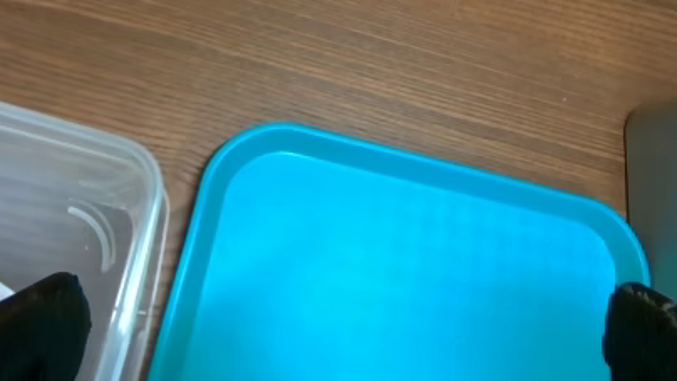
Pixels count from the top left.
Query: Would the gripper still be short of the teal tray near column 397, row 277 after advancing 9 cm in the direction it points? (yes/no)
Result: Yes.
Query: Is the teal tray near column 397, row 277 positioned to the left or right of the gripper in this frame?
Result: Right.
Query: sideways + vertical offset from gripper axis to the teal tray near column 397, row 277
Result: Right by 3.1 cm; down by 16.5 cm.
